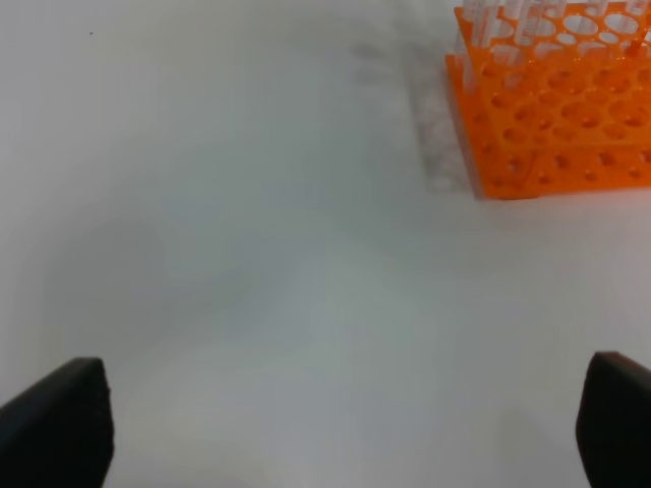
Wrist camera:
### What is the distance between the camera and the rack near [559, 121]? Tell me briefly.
0.382 meters.

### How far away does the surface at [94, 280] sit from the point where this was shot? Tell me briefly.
The depth is 0.379 meters.

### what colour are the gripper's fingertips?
black

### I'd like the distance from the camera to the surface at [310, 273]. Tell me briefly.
The surface at [310, 273] sits about 0.383 meters away.

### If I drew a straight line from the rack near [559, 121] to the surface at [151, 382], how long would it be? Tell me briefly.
My estimate is 0.286 meters.

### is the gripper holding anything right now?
no, nothing

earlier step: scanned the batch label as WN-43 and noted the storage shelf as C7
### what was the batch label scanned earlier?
the batch label was WN-43.

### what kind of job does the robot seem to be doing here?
handling lab tubes, it seems

